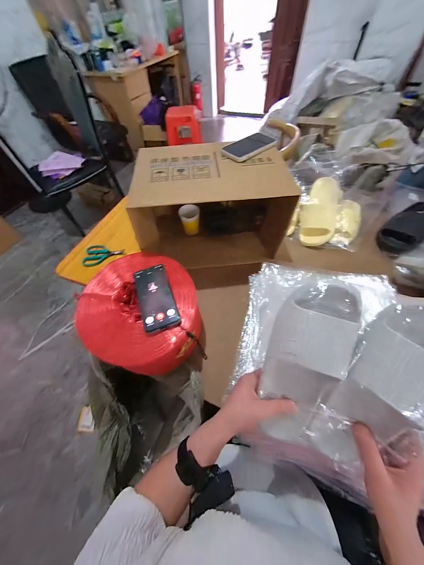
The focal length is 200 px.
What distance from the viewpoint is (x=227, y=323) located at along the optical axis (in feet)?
2.071

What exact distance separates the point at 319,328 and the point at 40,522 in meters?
1.435

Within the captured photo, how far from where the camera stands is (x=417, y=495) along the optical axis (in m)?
0.257

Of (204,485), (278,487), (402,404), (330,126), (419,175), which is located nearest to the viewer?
(402,404)

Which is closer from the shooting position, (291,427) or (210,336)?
(291,427)

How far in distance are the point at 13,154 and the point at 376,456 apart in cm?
308.3

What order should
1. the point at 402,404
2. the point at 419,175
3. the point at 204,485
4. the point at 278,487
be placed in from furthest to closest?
the point at 419,175
the point at 278,487
the point at 204,485
the point at 402,404

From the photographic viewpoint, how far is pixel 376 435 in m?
0.283

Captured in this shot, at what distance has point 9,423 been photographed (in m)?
1.067

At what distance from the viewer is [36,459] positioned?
3.177 feet

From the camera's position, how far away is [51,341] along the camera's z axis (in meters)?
1.305

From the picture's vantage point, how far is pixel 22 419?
108.0 centimetres

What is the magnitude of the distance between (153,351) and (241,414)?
0.638ft

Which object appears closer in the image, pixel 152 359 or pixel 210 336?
pixel 152 359

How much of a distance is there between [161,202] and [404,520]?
0.678 meters

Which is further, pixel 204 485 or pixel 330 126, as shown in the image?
pixel 330 126

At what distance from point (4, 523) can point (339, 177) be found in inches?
79.41

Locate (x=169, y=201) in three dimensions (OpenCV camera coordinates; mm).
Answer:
(-110, -209, 512)

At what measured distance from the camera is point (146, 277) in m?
0.483

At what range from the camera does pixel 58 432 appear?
3.401 feet

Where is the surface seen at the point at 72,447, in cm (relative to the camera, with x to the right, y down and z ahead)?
(-69.7, 82.4, 99.7)

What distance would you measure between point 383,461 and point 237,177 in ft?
1.955

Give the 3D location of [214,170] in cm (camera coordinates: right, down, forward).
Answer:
(0.7, -29.2, 52.1)
